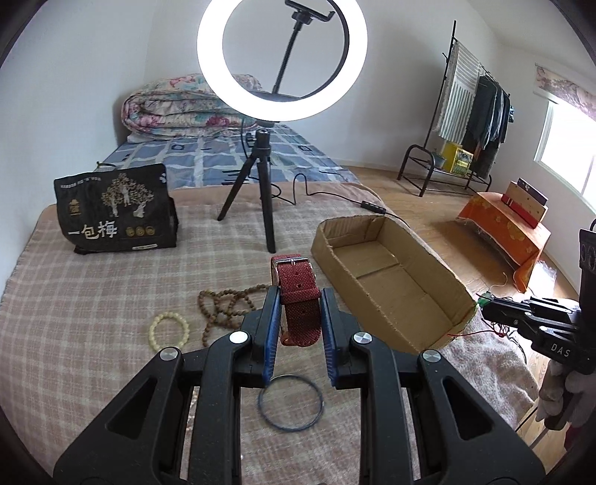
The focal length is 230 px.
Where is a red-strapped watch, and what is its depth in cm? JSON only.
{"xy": [298, 294], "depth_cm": 11.1}
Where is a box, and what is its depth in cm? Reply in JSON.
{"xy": [451, 287], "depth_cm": 31.5}
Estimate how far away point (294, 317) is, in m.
0.111
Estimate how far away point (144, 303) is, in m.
0.256
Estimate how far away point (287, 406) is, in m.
0.196
